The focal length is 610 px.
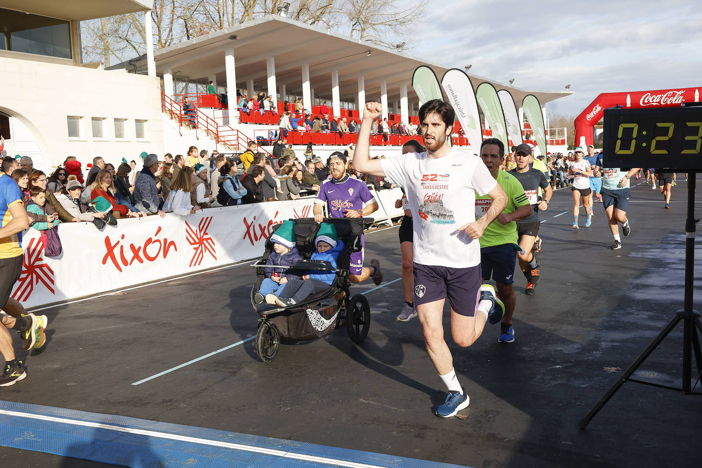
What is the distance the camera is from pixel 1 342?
18.0 feet

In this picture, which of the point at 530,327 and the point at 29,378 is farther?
the point at 530,327

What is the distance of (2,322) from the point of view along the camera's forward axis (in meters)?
6.25

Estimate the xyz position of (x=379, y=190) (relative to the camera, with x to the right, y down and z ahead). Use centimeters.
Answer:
(87, -132, 1881)

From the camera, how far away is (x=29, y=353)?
21.5ft

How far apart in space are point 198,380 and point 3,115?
21755 millimetres

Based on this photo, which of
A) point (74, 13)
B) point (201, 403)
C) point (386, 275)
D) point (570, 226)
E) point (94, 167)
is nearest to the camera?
point (201, 403)

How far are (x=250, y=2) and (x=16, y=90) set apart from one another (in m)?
28.0

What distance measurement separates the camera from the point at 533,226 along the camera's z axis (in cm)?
859

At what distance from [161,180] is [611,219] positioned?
9580mm

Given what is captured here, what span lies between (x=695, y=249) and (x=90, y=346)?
11.2 metres

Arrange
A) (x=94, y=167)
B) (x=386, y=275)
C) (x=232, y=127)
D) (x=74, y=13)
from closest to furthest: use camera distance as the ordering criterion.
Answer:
1. (x=386, y=275)
2. (x=94, y=167)
3. (x=74, y=13)
4. (x=232, y=127)

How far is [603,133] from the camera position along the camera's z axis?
12.6 feet

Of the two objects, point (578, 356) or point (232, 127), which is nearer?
point (578, 356)

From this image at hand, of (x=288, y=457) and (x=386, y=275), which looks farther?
(x=386, y=275)

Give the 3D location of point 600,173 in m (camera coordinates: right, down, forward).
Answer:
(7.59, -1.83, 18.73)

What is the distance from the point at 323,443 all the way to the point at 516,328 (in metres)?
3.37

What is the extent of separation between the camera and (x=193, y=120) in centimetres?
2712

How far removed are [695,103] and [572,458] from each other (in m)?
2.34

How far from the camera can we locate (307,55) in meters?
34.6

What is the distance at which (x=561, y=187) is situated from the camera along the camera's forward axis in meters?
38.1

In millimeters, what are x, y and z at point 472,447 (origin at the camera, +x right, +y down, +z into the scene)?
(780, 1371, 3951)

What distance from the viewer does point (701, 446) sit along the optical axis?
378 cm
